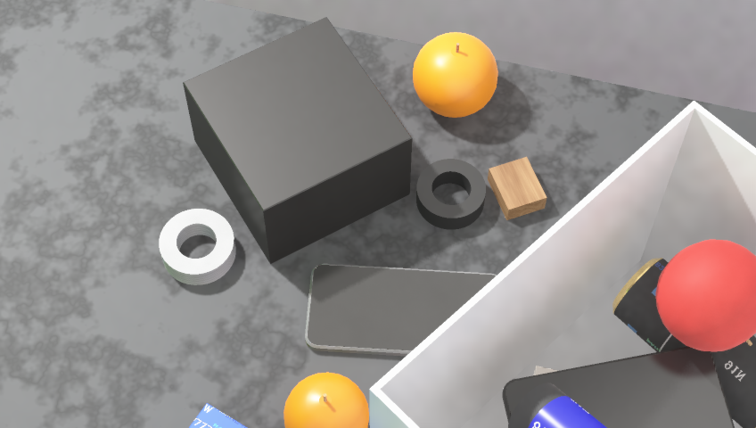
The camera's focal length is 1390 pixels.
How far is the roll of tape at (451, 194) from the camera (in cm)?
119.1
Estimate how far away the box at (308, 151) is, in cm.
111.8
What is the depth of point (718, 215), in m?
0.986
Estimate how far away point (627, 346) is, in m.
1.076
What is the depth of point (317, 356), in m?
1.075
